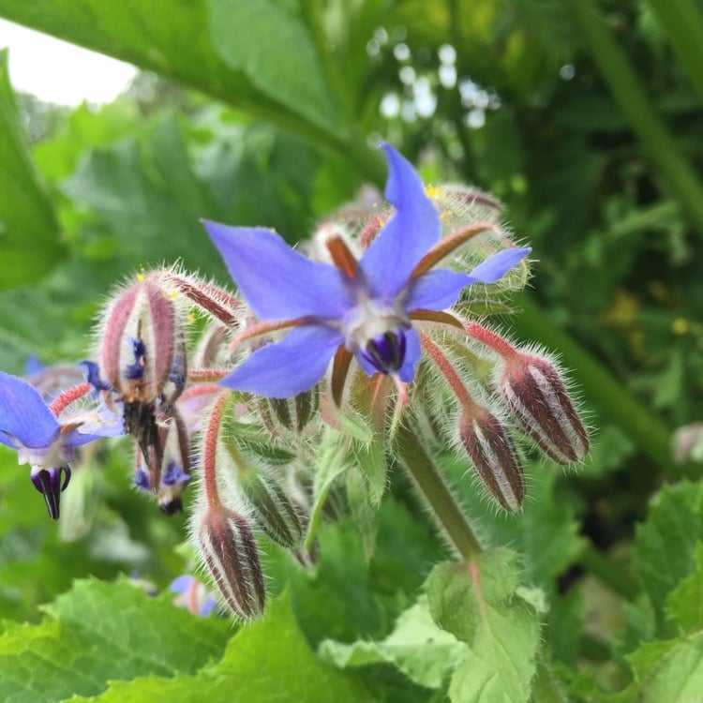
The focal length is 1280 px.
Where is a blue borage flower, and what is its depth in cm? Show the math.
Pixel: (348, 293)
Endpoints: (224, 381), (525, 248)
Apparent size = sqrt((525 - 224)**2 + (381 - 248)**2) = 329 px
Actual size ~ 2.4 cm
Depth = focal length * actual size / apparent size = 1280 * 2.4 / 329 = 9.3 cm
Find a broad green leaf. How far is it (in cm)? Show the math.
Pixel: (405, 648)
Endpoints: (319, 651), (467, 648)
Apparent size = sqrt((467 - 319)**2 + (651 - 648)**2) = 148 px
Actual size ~ 1.5 cm
Depth = focal length * actual size / apparent size = 1280 * 1.5 / 148 = 13.0 cm
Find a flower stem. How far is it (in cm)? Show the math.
Pixel: (436, 493)
Endpoints: (398, 426), (473, 557)
Apparent size = sqrt((473 - 398)**2 + (557 - 426)**2) = 151 px
Actual size ~ 1.3 cm
Depth = focal length * actual size / apparent size = 1280 * 1.3 / 151 = 11.0 cm
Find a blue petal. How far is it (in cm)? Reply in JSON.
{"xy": [400, 231], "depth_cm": 9.3}
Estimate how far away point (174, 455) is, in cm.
11.3
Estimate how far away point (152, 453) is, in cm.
10.1
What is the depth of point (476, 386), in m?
0.111
